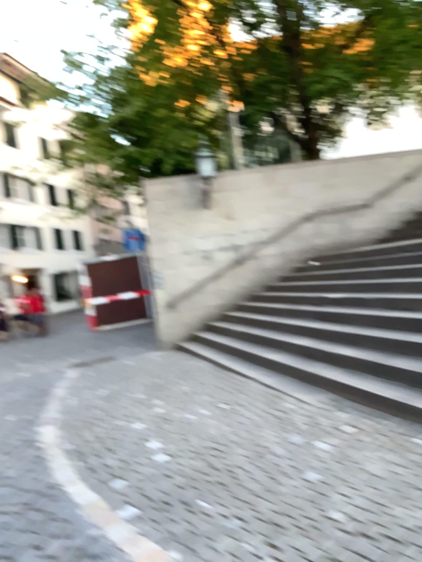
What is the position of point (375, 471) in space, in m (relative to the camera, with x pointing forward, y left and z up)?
(2.89, -1.01, -1.21)

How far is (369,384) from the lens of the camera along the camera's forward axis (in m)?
4.18

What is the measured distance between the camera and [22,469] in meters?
3.84

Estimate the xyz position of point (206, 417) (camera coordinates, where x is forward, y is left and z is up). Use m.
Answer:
(4.32, 0.03, -1.30)

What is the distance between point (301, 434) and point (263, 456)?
1.44ft

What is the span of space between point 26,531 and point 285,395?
2537mm

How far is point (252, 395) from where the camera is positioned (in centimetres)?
468

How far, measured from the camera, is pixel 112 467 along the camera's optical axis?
366 cm

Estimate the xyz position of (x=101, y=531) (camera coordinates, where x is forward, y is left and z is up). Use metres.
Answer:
(2.77, 0.64, -1.50)

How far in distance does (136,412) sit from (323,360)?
200 cm

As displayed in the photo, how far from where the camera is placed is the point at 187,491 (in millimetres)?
3049

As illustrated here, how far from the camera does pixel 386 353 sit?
4.62 m

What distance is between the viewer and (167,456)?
3.66 metres

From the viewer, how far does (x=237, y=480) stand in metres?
3.07

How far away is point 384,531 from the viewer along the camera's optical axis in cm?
226
